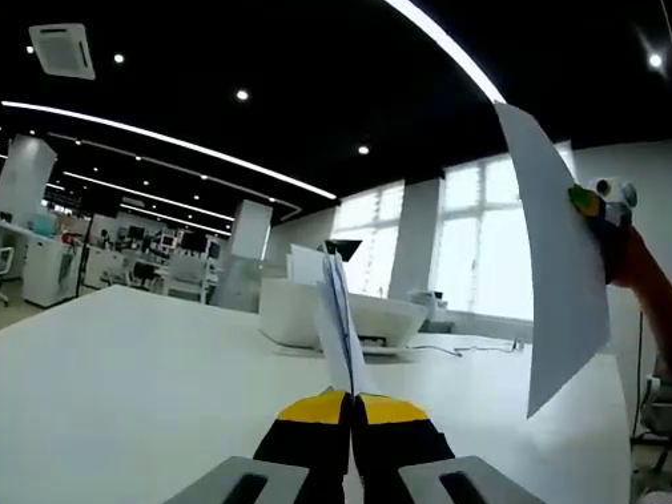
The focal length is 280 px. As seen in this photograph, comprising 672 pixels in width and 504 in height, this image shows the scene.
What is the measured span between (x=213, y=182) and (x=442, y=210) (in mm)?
4667

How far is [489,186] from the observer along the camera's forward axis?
274.6 cm

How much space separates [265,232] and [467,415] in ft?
19.797

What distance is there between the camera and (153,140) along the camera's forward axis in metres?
3.901

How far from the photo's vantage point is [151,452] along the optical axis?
0.120 meters

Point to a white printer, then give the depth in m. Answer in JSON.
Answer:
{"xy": [290, 314], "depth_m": 0.584}

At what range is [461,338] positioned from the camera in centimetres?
151.2

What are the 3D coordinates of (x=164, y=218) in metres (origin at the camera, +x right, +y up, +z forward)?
(-4.119, 0.828, 5.785)

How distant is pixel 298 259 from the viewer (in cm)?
93.8

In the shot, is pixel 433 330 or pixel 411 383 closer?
pixel 411 383

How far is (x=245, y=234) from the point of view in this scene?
582.4 cm

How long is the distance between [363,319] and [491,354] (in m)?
0.636

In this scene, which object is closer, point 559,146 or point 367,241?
point 559,146

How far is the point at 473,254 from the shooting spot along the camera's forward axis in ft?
9.032

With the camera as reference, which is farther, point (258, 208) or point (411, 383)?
point (258, 208)

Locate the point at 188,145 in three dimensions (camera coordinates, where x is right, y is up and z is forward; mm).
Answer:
(-2162, 1564, 3475)

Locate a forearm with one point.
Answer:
[667,323]

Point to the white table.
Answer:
(103,383)

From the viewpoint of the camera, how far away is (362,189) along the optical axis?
4.784m

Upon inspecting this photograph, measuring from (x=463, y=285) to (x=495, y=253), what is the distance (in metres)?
0.492
